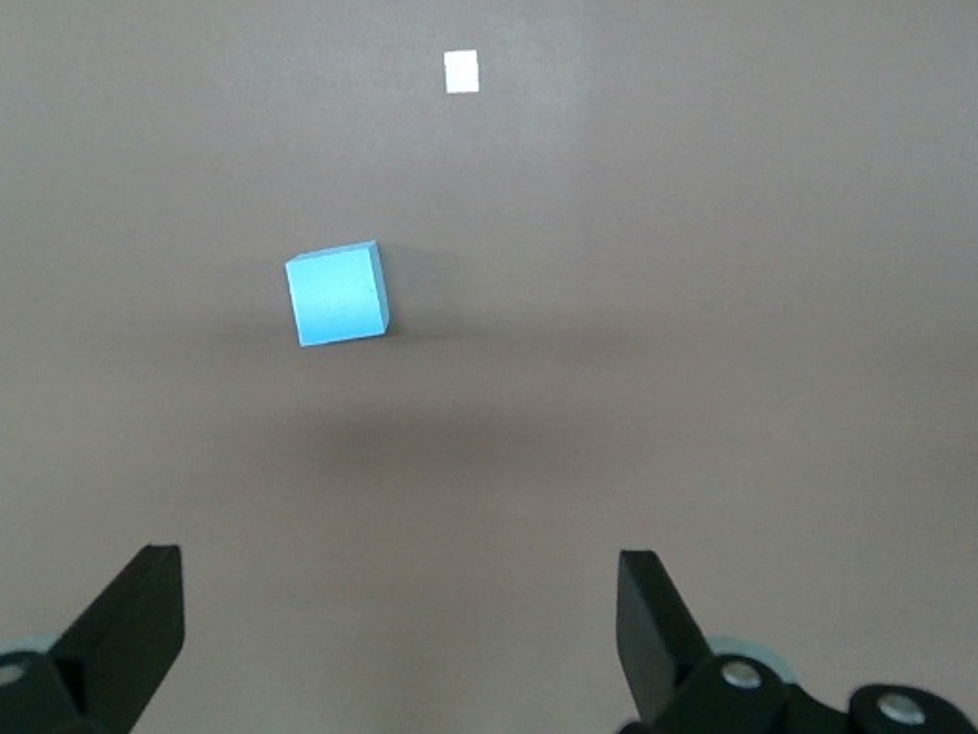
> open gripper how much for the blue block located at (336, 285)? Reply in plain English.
0.067 m wide.
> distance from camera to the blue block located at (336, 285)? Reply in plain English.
Around 0.526 m.
